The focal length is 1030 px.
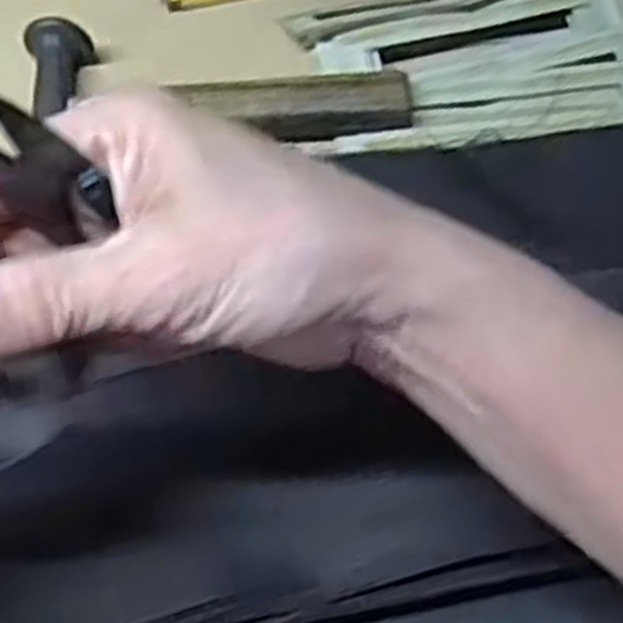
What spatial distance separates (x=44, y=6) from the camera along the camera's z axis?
60.7 centimetres

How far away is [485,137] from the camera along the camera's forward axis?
1.833 feet

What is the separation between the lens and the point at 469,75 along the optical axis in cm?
55.8

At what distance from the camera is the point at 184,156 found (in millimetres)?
245

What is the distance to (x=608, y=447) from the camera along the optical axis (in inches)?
10.68

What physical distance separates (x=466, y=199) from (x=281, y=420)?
19.0 centimetres

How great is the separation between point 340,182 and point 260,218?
0.027m

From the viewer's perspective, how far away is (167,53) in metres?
0.590

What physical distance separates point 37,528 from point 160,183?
0.571ft

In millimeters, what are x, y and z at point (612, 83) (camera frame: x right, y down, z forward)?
(164, -126, 573)

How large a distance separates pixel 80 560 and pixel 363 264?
185mm

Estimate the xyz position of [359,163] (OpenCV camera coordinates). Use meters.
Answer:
(0.024, -0.078, 0.540)

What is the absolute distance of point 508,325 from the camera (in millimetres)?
263

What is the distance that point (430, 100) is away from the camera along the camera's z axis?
55.8 centimetres

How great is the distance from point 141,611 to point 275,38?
13.60 inches

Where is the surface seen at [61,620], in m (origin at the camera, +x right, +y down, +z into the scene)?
(-0.089, 0.109, 0.362)

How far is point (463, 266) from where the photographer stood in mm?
257
